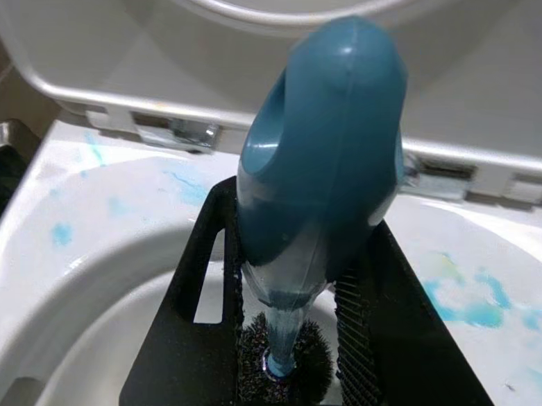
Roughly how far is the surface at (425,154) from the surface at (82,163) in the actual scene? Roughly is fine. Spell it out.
two hundred forty-seven millimetres
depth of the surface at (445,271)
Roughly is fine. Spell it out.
two hundred seventy-two millimetres
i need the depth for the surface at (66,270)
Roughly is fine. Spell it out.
two hundred ninety-five millimetres
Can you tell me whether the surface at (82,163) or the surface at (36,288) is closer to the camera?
the surface at (36,288)
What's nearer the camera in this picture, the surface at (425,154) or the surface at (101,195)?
the surface at (425,154)
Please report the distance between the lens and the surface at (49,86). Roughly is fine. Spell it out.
three hundred seventeen millimetres
